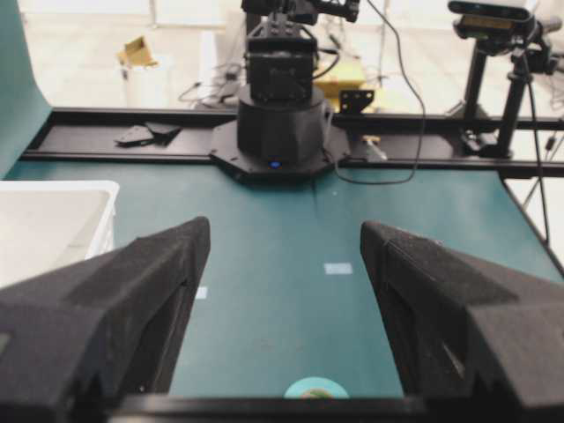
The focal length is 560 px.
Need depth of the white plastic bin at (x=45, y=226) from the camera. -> 0.521 meters
